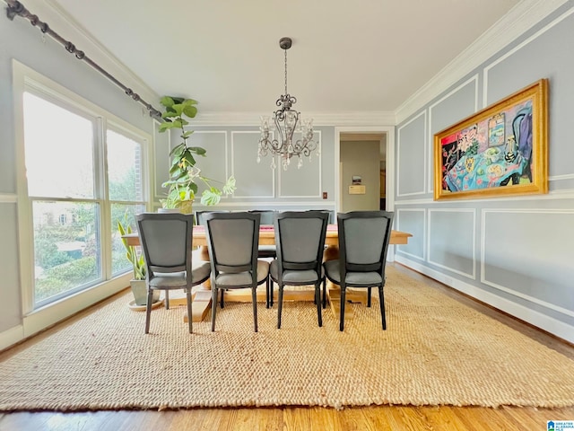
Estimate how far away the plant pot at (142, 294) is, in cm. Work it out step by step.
Opposite edges: (132, 292), (160, 292)
Physical size ~ 26.1 cm
Apparent size = 160 - 132 = 28 px
Focal length ~ 240 px
Depth = focal length * physical size / apparent size = 240 * 26.1 / 28 = 223.7 cm
